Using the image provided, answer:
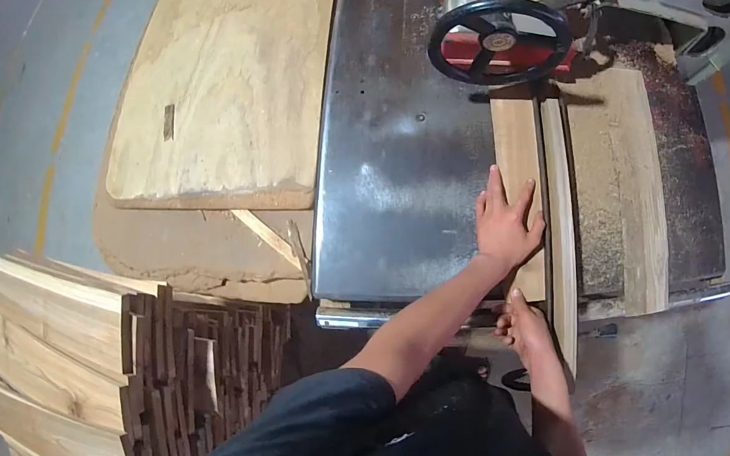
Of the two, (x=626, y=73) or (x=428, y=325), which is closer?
(x=428, y=325)

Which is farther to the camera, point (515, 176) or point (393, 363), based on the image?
point (515, 176)

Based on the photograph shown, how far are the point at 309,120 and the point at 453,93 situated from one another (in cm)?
28.9

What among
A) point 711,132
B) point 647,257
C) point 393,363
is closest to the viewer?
point 393,363

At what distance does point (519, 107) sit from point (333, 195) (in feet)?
1.263

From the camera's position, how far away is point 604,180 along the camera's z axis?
2.086ft

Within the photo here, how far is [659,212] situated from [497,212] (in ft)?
1.176

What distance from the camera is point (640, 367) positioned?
1.281 m

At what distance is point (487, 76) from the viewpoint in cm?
57.8

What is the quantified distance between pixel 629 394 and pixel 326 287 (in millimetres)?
1505

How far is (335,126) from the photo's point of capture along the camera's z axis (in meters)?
0.712

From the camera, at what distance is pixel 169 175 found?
2.411 feet

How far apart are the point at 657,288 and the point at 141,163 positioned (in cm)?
111.0

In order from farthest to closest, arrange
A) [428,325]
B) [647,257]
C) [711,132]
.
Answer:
[711,132], [647,257], [428,325]

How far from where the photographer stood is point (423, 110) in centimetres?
69.4

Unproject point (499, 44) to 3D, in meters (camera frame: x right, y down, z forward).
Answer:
(0.199, -0.278, 0.505)

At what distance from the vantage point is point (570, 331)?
549mm

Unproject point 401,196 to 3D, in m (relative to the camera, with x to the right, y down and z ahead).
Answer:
(0.064, -0.055, 0.673)

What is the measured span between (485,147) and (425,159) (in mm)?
112

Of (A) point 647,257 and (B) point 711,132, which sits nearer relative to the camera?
(A) point 647,257

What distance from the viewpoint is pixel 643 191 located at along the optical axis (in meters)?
0.605

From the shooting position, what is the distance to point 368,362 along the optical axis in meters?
0.366

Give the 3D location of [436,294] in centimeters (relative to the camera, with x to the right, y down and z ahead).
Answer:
(8.7, 8.3, 46.3)
